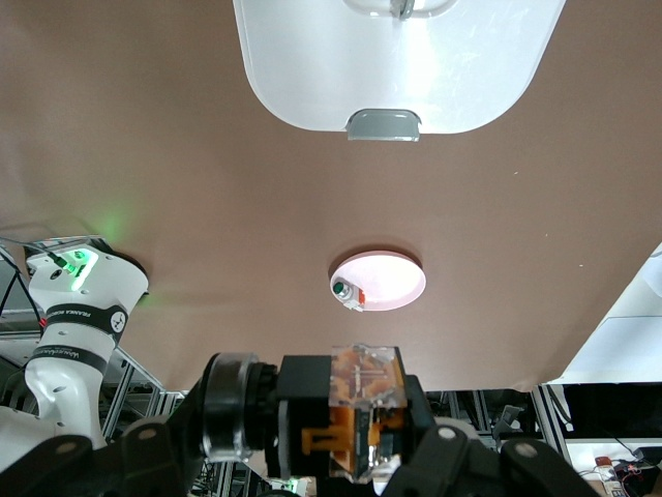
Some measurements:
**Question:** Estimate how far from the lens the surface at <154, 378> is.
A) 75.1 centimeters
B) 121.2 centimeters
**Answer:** B) 121.2 centimeters

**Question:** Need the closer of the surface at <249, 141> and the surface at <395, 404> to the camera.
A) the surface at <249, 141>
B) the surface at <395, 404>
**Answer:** B) the surface at <395, 404>

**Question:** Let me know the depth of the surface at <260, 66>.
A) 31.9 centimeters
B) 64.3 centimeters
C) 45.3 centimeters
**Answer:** A) 31.9 centimeters

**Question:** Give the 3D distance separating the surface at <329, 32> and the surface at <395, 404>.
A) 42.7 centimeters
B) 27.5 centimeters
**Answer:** B) 27.5 centimeters

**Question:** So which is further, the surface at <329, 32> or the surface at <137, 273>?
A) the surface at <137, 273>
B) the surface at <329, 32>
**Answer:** A) the surface at <137, 273>

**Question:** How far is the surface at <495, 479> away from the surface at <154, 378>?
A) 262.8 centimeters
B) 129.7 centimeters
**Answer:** B) 129.7 centimeters

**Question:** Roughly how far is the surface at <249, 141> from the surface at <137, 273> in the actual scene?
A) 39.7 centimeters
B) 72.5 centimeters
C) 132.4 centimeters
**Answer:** A) 39.7 centimeters

